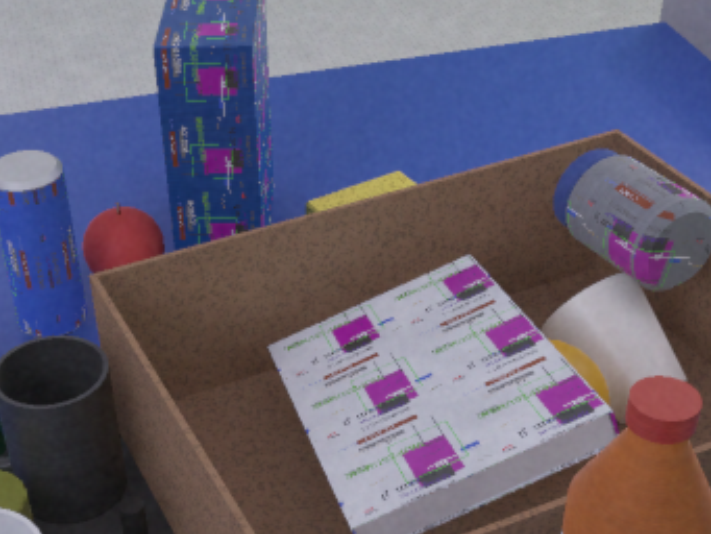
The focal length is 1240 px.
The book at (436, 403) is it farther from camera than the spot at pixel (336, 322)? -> Nope.
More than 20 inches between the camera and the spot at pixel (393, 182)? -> Yep.
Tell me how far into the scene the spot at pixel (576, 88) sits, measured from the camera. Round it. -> 49 inches.
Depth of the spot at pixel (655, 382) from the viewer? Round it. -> 21 inches.
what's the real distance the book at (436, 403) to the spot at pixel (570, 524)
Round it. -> 6 inches.
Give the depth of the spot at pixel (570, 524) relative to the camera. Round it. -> 22 inches.
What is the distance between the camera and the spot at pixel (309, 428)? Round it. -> 29 inches.
